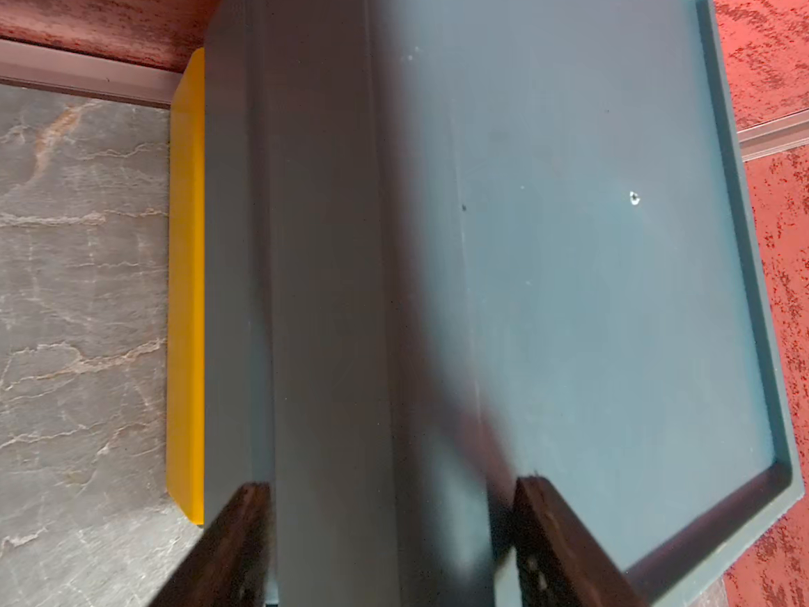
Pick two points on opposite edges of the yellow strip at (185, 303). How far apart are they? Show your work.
Physical size ~ 19.7 cm
Edge pixels: (185, 70), (185, 512)
Apparent size = 512 - 70 = 442 px
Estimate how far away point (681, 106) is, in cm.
18.0
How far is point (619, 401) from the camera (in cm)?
12.3
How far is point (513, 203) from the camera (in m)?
0.109
